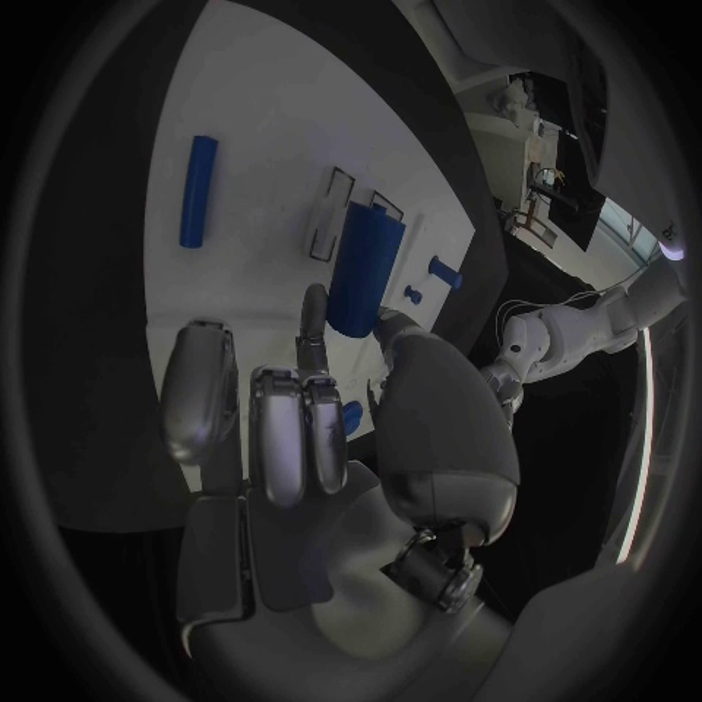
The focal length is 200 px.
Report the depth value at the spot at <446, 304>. 329 mm.
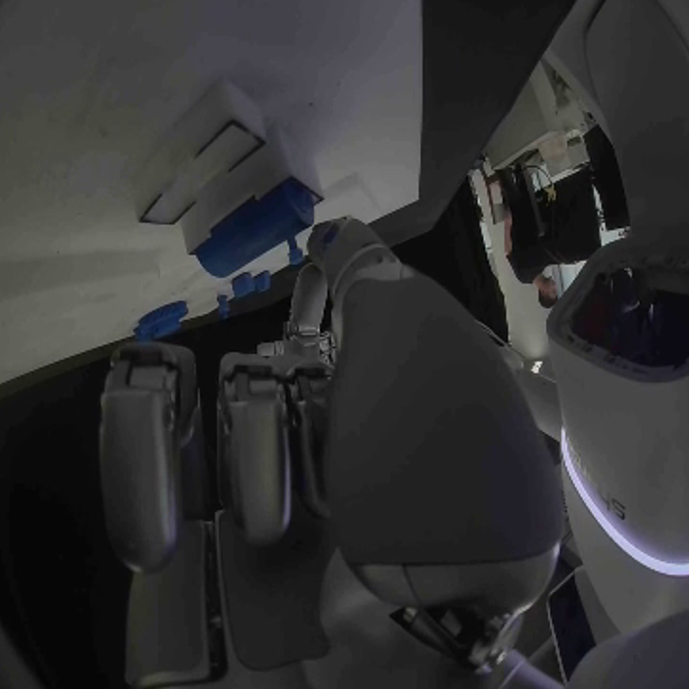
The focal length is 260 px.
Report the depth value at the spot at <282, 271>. 384 mm.
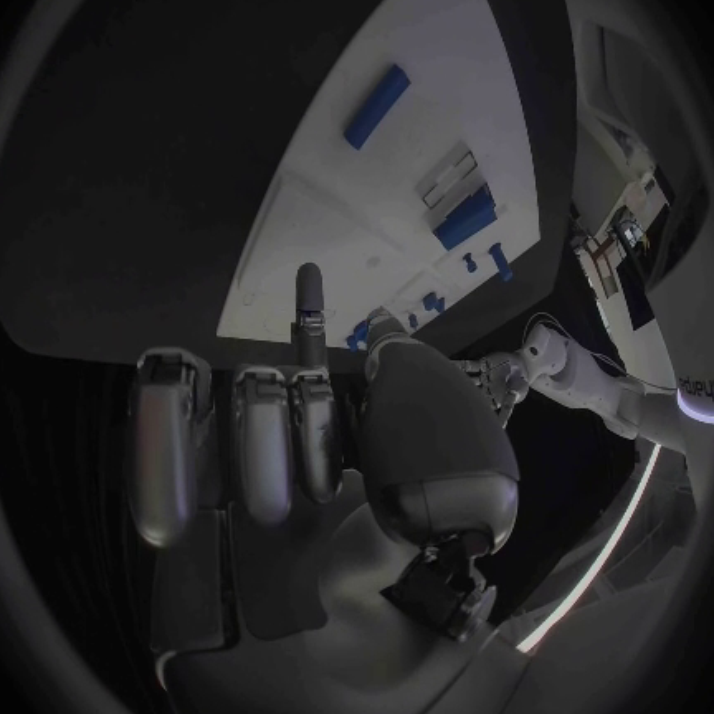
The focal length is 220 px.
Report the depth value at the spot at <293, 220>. 159 mm.
